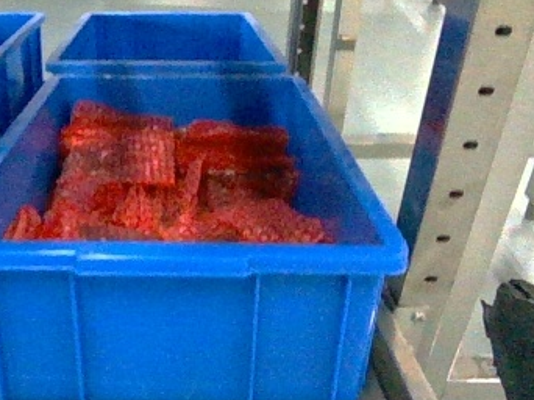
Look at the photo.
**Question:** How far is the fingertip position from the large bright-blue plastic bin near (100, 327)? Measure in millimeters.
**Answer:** 388

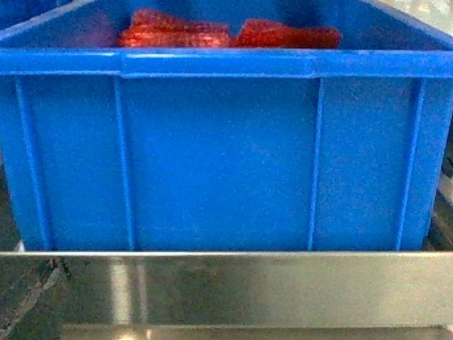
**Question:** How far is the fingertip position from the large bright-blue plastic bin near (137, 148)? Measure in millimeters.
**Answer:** 272

